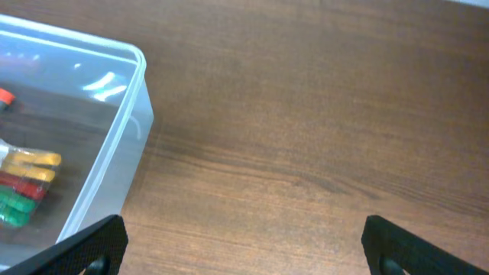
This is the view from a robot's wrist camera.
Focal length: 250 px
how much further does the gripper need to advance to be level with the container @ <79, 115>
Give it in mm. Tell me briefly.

Around 202 mm to go.

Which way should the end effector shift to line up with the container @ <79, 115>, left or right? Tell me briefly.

Left!

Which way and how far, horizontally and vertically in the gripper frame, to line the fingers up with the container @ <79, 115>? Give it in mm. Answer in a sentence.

It's 195 mm left and 27 mm down in the gripper's frame.

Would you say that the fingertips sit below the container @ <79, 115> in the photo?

Yes.

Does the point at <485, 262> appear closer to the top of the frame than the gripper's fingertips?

No.

